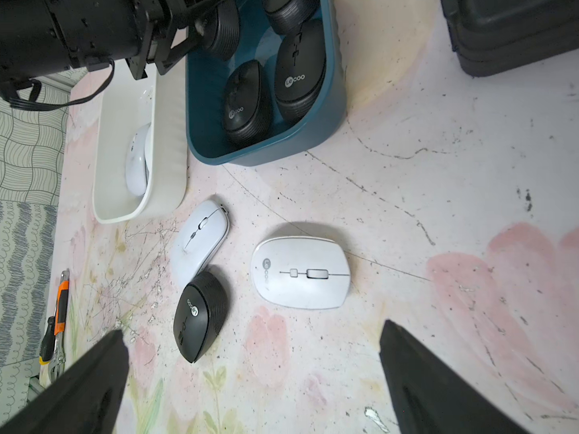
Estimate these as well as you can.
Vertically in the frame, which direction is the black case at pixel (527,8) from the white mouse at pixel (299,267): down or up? Up.
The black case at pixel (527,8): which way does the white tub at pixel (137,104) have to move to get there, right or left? Right.
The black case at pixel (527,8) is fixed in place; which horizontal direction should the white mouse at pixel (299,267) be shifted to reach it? Right.
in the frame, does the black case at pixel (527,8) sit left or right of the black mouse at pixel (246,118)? Right.
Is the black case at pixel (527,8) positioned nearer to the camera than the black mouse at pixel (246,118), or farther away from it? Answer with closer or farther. Closer.
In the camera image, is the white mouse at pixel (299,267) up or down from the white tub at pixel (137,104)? Down.
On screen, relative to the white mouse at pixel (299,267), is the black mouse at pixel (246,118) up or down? Up.
